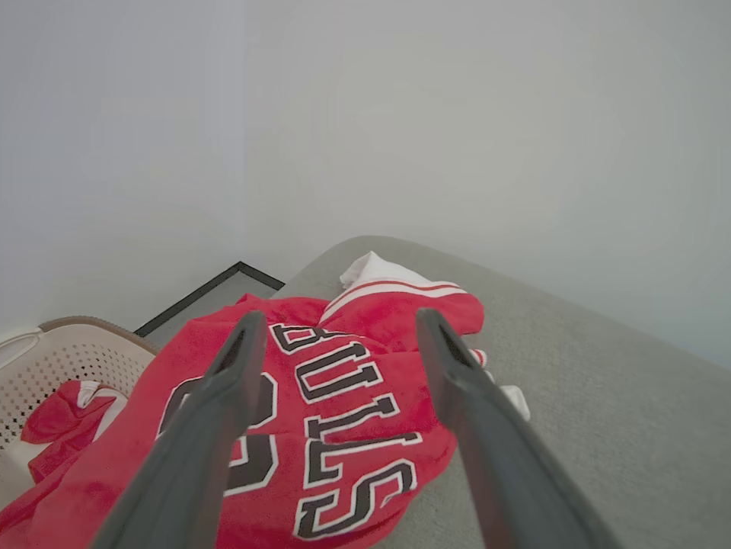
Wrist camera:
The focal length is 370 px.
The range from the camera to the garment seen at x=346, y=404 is 8.7 in.
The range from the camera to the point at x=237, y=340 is 3.6 in.
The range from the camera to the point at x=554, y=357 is 14.1 in.
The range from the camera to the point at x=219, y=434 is 2.7 in.
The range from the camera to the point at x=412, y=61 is 20.0 in.
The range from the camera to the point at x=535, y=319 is 16.0 in.
